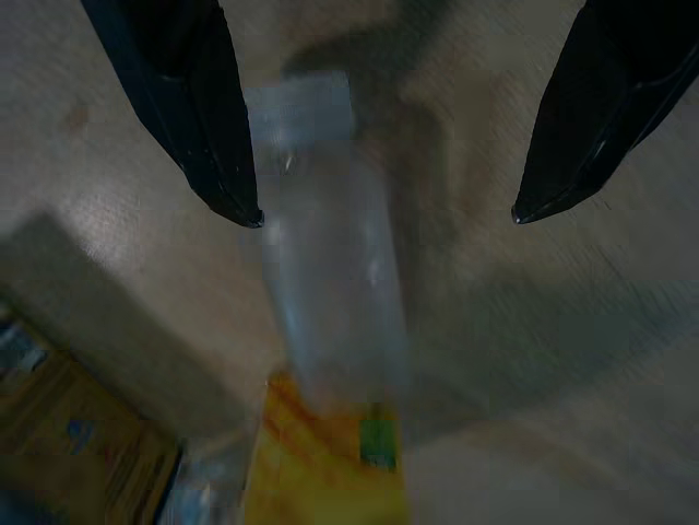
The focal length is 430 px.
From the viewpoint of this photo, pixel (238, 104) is 9.1 cm away.
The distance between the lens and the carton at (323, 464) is 17.7 cm.
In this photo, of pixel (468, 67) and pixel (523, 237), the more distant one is pixel (523, 237).
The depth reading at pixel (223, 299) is 20.3 cm.
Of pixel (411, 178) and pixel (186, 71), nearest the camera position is pixel (186, 71).
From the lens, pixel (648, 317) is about 21.3 cm away.
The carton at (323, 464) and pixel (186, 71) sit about 15.5 cm from each other.
